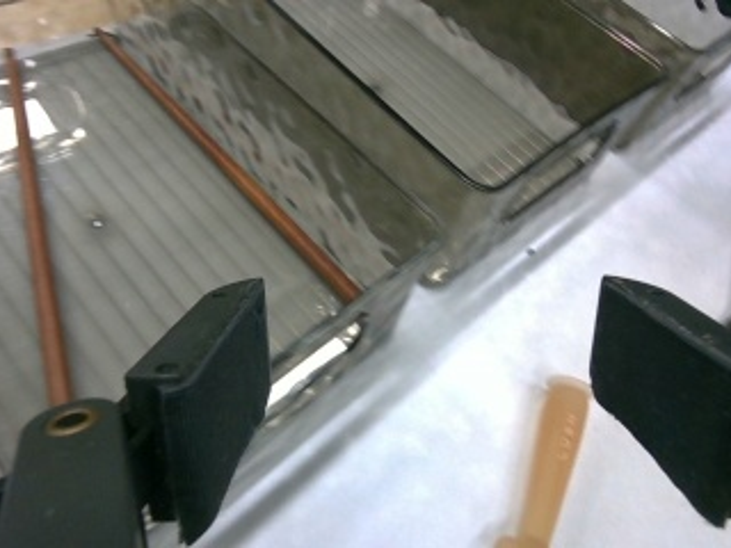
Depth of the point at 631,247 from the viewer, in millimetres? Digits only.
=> 280
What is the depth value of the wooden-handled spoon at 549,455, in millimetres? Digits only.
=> 196
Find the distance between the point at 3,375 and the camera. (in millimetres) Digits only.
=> 195
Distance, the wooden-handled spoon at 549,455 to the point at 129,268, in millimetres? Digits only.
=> 197
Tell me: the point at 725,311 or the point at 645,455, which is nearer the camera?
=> point at 645,455
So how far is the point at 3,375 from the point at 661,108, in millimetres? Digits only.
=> 372
